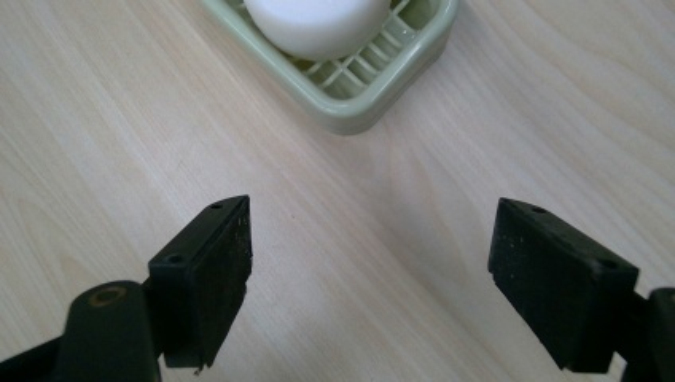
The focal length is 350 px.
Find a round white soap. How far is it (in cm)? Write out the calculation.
Location: (319, 29)
Edge pixels: (260, 30), (379, 30)
Size in pixels = 379 - 260 = 119 px
Actual size ~ 5.0 cm
Distance from the camera = focal length * actual size / size in pixels = 350 * 5.0 / 119 = 14.7 cm
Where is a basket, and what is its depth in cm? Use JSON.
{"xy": [346, 89], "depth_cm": 16.9}
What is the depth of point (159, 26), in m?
0.192
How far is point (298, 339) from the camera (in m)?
0.185
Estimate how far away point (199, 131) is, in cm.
19.0
